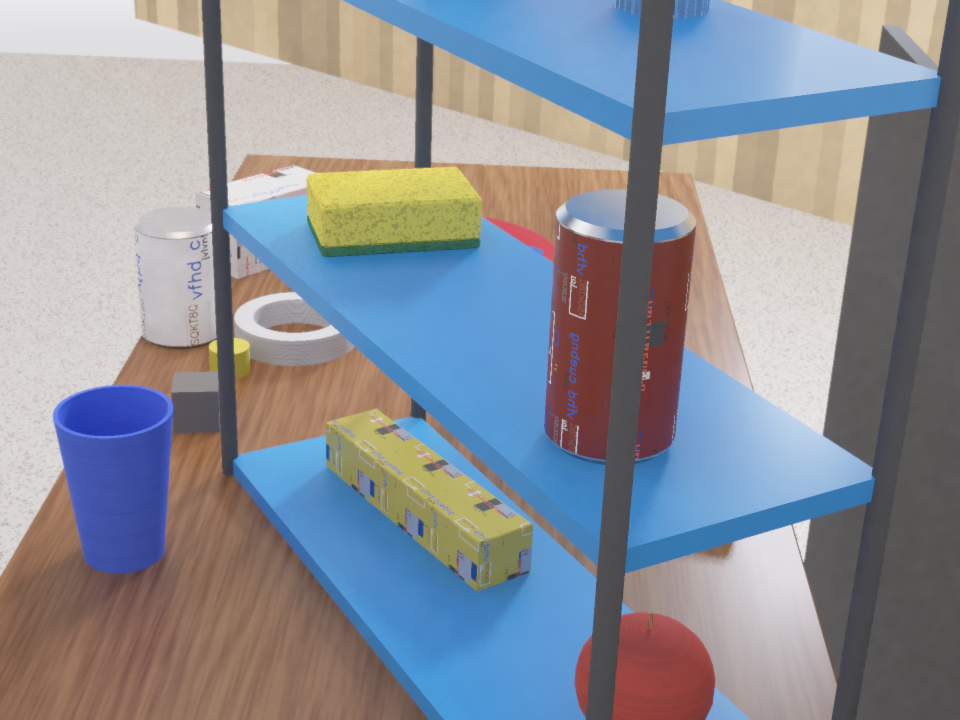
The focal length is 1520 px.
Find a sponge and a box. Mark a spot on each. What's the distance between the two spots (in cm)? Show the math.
Sponge: pixel (393, 211), depth ≈ 97.6 cm
Box: pixel (430, 499), depth ≈ 102.0 cm
Gap in the image plane ≈ 19.1 cm
Depth gap = 102.0 − 97.6 = 4.4 cm
Total distance = √(gap in the image plane² + depth gap²) = √(19.1² + 4.4²) = 19.6 cm
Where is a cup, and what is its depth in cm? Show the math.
Pixel: (117, 472)
Opposite edges: (113, 385), (113, 572)
Span in pixels = 572 − 385 = 187 px
Actual span ≈ 12.6 cm
Distance from the camera = focal length × actual span / span in pixels = 1520 × 12.6 / 187 = 102.4 cm
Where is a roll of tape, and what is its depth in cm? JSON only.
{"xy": [287, 343], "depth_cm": 131.0}
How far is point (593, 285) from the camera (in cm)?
70.0
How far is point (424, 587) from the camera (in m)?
0.99
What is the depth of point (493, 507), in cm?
101.3
